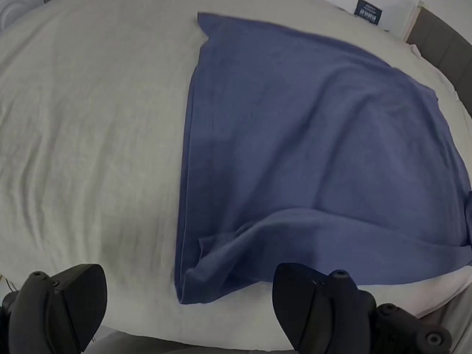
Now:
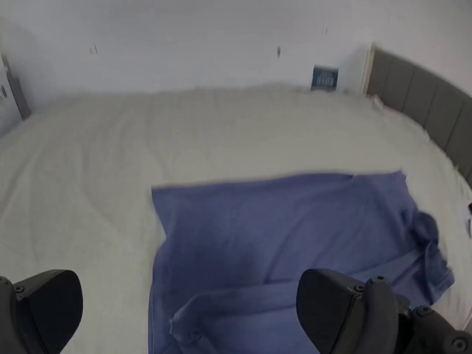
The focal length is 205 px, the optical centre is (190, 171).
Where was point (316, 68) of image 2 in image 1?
[360, 0]
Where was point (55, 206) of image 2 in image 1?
[85, 29]
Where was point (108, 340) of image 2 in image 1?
[128, 116]
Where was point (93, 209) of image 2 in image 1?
[130, 26]
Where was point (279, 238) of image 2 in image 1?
[329, 70]
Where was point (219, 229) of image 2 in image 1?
[269, 46]
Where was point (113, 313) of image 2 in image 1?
[142, 89]
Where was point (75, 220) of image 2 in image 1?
[107, 33]
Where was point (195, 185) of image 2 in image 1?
[242, 20]
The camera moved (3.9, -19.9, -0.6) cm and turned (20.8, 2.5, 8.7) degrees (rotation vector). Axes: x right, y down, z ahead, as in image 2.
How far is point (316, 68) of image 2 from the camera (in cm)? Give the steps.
Same point in image 1: (360, 0)
Lens distortion: too large to triangulate
Estimated depth ≈ 92.1 cm
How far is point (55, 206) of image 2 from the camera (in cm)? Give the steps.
Same point in image 1: (85, 29)
Lens distortion: too large to triangulate
Estimated depth ≈ 38.8 cm
